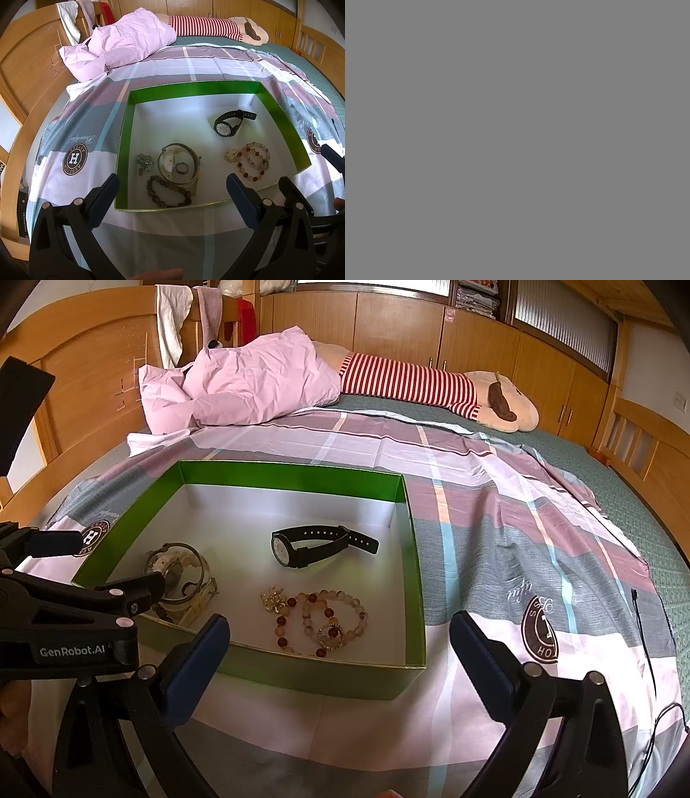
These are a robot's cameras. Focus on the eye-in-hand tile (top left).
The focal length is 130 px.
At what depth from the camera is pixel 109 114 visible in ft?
0.99

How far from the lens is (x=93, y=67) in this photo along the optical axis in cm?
35.3

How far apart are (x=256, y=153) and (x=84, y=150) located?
1.144ft

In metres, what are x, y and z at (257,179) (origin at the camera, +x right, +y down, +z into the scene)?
(0.143, 0.071, 0.181)

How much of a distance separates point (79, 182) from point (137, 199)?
130 millimetres

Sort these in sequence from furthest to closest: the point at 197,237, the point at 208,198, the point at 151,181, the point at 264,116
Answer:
the point at 264,116
the point at 151,181
the point at 208,198
the point at 197,237

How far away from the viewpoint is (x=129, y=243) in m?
0.14

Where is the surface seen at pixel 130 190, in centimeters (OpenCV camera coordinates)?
(-5.9, 7.5, 16.9)

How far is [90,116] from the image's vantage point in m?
0.31

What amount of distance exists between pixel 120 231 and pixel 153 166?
12.5cm

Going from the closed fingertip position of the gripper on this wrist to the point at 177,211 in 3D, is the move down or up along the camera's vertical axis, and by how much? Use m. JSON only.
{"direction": "down", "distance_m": 0.074}

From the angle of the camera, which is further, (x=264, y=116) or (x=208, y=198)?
(x=264, y=116)

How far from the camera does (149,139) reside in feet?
0.82

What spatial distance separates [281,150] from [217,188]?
0.15m

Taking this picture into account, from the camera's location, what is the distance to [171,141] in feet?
0.79

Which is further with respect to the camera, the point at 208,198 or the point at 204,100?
the point at 204,100

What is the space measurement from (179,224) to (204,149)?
13.2 centimetres

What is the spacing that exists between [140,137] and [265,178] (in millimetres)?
245

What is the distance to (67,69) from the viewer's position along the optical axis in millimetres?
383

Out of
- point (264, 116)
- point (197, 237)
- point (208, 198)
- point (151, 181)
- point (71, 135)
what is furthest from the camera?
point (71, 135)

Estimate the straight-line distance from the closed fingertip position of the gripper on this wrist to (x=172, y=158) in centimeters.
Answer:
5.0

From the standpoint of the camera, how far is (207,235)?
146mm

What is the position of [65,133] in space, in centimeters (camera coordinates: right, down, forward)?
(-28.0, -1.0, 26.6)

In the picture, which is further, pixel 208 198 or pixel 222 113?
pixel 222 113

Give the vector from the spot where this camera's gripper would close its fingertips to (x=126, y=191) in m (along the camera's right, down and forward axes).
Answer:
(-0.059, 0.035, 0.024)

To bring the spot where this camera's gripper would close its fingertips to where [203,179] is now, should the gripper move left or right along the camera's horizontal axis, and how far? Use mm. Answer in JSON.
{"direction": "right", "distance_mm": 49}

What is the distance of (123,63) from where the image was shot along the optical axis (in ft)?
1.40
